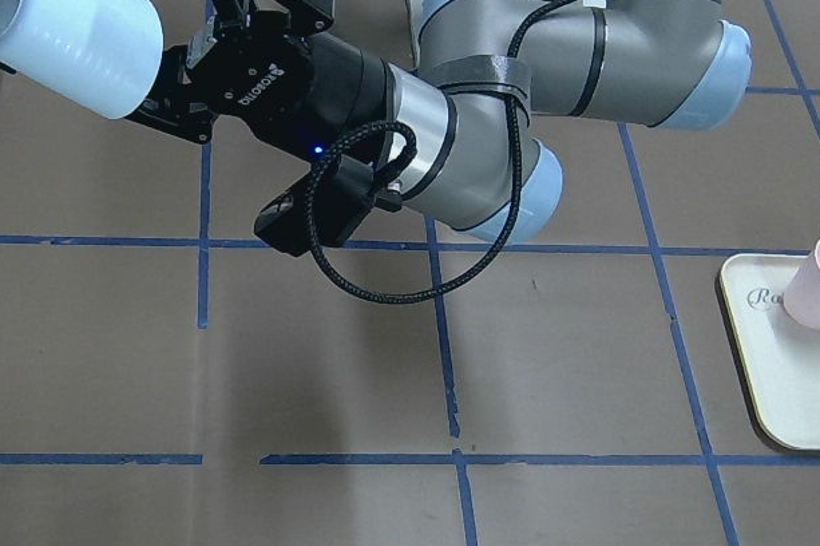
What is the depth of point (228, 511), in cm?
83.0
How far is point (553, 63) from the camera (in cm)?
62.8
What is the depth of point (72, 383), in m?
0.884
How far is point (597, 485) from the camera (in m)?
0.857
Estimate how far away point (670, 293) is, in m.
0.966
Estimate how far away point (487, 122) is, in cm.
59.3
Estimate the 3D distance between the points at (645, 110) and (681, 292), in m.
0.380
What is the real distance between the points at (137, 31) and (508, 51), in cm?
25.1
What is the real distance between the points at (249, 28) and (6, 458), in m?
0.496
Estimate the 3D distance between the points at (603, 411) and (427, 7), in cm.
44.4
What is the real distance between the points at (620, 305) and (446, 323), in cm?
18.4
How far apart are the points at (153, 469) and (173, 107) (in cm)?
37.6
